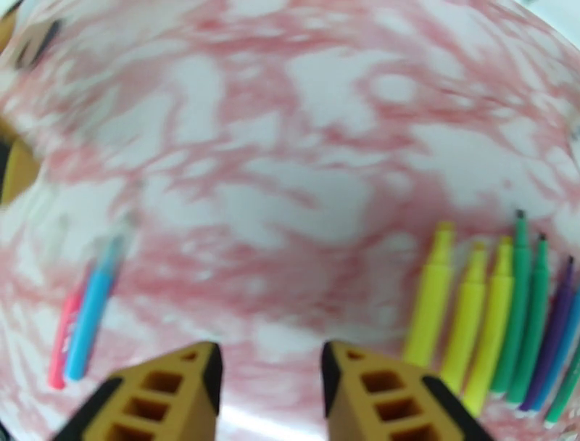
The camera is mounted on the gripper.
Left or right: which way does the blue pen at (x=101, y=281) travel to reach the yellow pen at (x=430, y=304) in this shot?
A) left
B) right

B

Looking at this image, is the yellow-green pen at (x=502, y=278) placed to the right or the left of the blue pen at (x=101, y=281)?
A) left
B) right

B

